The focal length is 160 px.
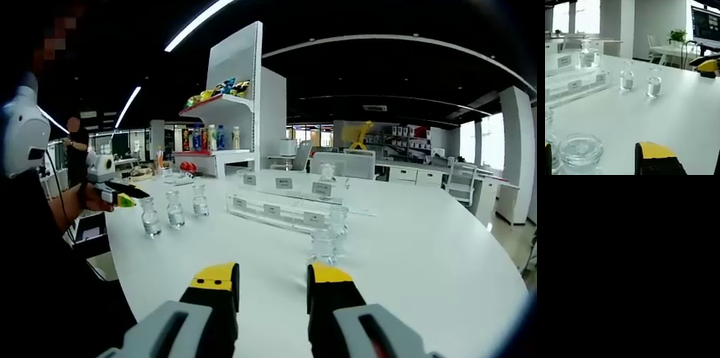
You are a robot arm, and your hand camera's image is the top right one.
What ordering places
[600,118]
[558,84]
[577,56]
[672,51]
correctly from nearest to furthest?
1. [600,118]
2. [558,84]
3. [577,56]
4. [672,51]

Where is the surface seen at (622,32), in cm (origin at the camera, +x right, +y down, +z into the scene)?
(-23.4, -154.4, 435.2)

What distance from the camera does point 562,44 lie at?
2.623m

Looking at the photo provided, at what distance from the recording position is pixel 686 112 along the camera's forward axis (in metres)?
0.412

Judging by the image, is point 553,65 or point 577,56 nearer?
point 553,65

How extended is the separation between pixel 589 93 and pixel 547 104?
14.9 cm

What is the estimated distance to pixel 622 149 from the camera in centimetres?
25.9

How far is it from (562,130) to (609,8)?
4.658 meters

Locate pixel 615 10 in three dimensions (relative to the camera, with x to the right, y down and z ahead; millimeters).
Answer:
(-414, -2177, 4180)

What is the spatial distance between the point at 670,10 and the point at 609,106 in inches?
199.72

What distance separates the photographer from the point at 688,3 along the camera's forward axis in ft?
14.147

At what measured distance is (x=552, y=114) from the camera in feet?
0.557

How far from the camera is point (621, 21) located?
4.189 metres

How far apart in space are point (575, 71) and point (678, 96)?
34.5cm

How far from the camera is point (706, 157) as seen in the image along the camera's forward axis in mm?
247

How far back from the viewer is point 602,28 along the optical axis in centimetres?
453.1

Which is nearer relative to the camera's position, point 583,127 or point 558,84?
point 583,127

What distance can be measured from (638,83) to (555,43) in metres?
2.355

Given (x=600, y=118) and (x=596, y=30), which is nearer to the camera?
(x=600, y=118)

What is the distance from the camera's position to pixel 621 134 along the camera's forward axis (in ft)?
0.989

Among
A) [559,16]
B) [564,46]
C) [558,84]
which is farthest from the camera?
[559,16]

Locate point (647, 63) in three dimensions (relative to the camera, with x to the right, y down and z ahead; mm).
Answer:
(104, -152, 1041)

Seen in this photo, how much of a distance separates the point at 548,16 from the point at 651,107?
5.895 meters
